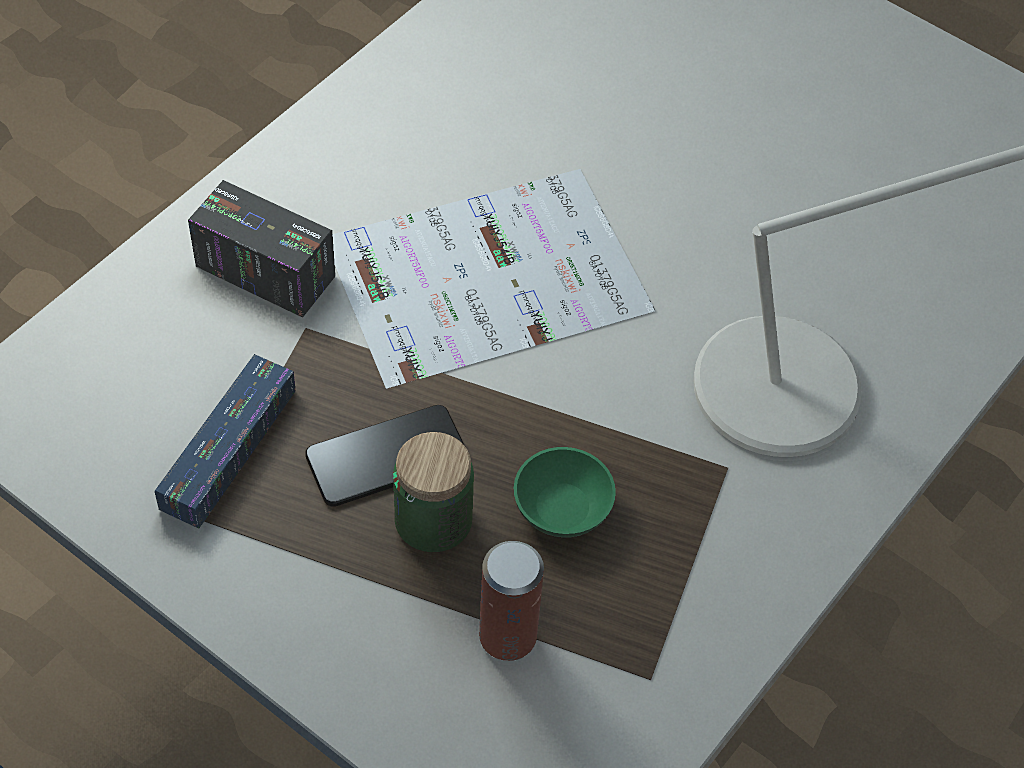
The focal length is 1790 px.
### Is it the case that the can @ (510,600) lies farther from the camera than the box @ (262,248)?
No.

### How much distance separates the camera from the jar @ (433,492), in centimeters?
161cm.

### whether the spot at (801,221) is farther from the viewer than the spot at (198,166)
No.

